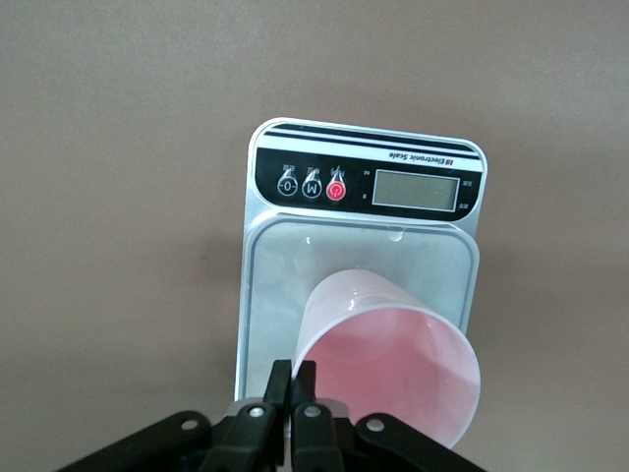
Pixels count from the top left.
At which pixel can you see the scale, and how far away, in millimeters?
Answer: <285, 261>, 223 millimetres
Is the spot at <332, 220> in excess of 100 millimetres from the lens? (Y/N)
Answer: Y
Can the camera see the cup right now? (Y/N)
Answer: Y
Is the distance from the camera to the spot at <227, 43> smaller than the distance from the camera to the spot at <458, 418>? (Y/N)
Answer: N
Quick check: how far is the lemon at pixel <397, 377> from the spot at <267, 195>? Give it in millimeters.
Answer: No lemon in view, so I can't say.
